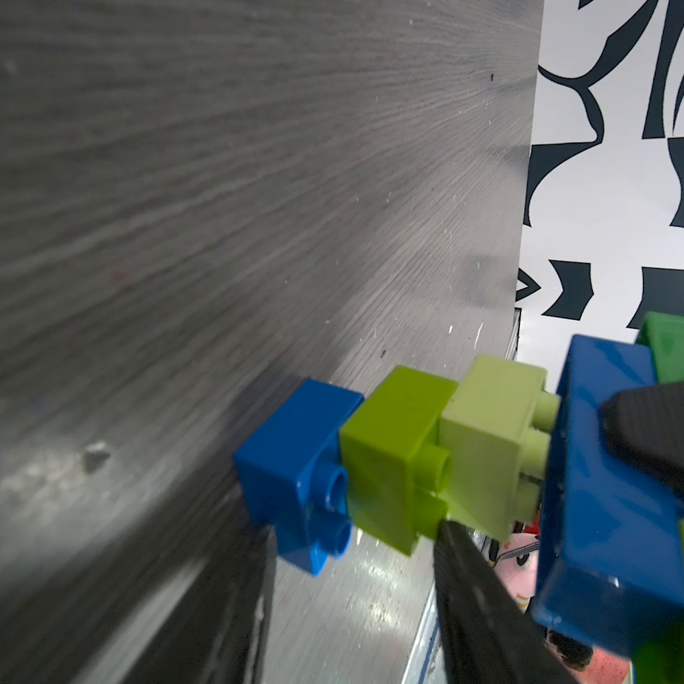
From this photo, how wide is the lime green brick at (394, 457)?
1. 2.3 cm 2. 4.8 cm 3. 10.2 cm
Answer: 1
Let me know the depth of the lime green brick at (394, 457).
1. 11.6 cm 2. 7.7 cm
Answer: 2
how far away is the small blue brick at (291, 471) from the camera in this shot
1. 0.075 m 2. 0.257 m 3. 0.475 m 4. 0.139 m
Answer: 1
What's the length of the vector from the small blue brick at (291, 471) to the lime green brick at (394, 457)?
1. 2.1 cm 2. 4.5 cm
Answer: 1
